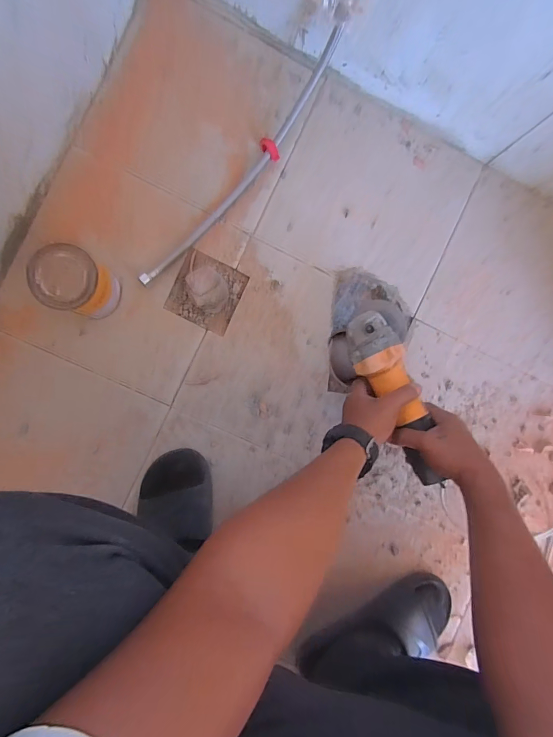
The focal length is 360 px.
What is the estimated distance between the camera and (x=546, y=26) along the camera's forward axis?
412mm

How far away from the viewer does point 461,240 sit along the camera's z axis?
0.617m

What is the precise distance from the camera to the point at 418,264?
2.001ft

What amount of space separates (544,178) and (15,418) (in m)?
0.913

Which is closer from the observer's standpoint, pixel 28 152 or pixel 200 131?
pixel 28 152

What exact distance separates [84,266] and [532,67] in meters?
0.614

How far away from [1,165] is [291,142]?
0.402 meters

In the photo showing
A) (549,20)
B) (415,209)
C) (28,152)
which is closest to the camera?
(549,20)

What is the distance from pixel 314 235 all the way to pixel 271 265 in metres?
0.086

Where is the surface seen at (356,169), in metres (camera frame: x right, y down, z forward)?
(0.131, -0.326, 0.598)

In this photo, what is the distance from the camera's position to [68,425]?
0.554m

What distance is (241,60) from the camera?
0.578m

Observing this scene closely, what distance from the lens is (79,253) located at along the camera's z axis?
45.6cm

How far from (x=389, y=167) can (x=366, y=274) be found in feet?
0.600

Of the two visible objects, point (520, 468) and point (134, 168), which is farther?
point (520, 468)

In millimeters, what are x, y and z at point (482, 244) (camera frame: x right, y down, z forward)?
(350, -211, 619)

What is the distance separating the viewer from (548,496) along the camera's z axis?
2.093ft

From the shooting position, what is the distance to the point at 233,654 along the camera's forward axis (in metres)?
0.222

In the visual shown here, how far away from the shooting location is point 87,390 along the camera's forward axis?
21.78 inches

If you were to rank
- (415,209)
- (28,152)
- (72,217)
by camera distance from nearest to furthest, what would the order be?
(28,152) → (72,217) → (415,209)

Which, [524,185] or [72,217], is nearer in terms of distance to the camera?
[72,217]

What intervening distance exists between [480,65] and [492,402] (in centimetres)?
49.2

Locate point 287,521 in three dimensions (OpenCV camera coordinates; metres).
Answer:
(0.010, 0.137, 0.326)
